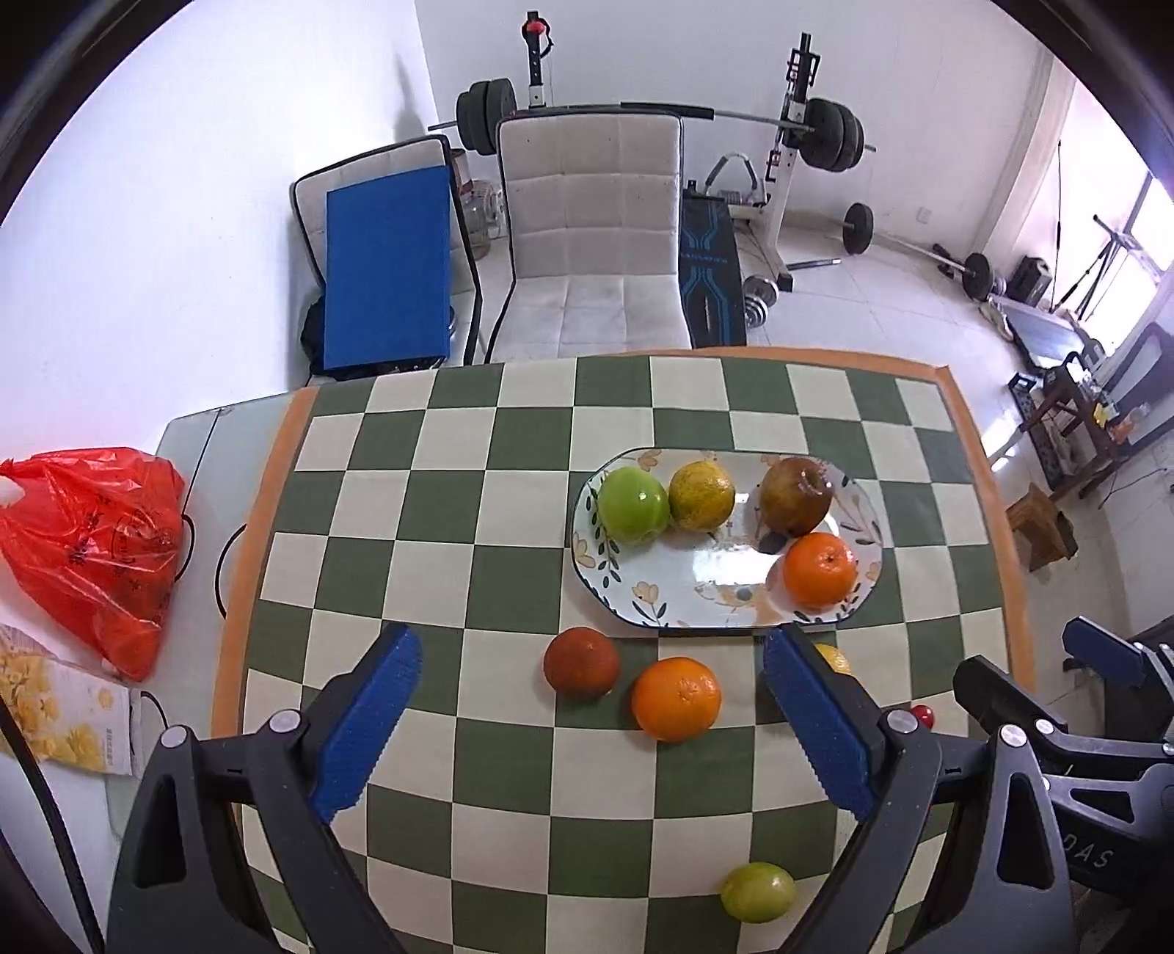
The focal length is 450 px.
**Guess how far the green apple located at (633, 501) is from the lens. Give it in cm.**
33.1

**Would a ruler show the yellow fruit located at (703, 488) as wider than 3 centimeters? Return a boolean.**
true

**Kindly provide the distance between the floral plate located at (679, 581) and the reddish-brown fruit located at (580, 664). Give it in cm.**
11.1

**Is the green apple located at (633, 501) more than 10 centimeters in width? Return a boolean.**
false

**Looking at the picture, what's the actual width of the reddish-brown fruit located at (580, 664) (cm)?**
5.3

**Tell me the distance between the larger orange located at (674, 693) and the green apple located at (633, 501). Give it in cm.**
14.1

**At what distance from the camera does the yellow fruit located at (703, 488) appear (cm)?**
33.0

